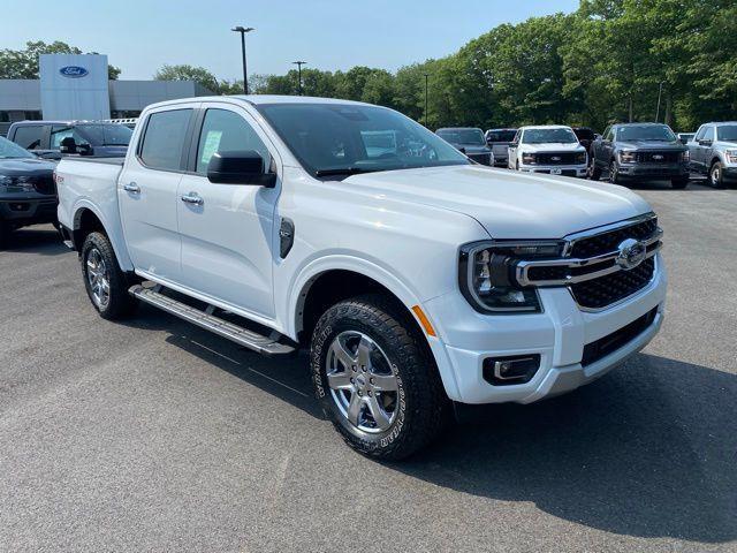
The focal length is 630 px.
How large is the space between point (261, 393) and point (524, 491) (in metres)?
1.94

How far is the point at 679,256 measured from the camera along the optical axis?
28.0ft

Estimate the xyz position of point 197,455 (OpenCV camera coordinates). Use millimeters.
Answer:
(-952, 997, 3508)

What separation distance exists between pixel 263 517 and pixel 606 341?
1.89m

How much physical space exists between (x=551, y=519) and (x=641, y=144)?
17.0 m

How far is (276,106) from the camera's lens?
4.27 metres

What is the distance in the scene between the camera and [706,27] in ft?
117

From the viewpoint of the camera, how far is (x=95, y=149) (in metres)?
13.2

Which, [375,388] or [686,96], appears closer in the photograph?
[375,388]

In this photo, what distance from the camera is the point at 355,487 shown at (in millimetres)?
3176

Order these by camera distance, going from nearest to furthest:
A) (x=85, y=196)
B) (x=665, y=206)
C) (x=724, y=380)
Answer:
(x=724, y=380) < (x=85, y=196) < (x=665, y=206)

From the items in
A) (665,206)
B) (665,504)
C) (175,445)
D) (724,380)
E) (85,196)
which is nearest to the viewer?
(665,504)

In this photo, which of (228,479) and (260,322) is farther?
(260,322)

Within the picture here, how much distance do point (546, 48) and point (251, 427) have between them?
207ft

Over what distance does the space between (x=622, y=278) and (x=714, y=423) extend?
46.2 inches

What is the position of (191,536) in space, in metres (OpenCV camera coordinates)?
(-0.79, 1.16, 2.81)

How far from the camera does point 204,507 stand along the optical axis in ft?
9.91

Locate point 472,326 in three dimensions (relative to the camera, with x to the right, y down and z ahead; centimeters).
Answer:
(47, 22, 281)

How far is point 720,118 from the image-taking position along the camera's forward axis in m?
39.9

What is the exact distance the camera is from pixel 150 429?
3.83 meters

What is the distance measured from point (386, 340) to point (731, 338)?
355 cm

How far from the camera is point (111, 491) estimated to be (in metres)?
3.17

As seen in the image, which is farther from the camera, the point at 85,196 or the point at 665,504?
the point at 85,196
